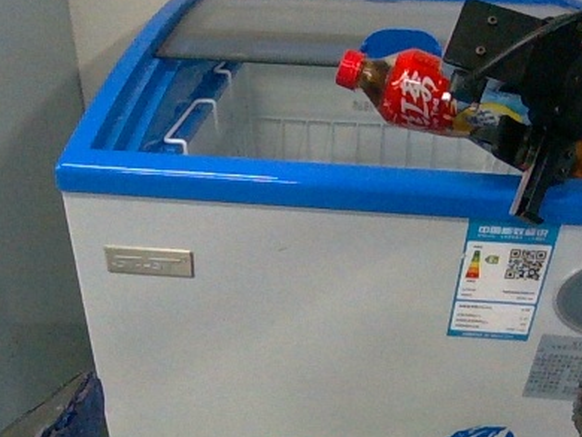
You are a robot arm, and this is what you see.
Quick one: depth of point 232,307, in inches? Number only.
18.7
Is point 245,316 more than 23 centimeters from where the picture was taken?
yep
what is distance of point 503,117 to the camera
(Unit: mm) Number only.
377
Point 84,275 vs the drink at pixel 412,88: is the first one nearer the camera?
nope
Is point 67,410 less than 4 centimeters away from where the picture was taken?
nope
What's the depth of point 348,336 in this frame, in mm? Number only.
474
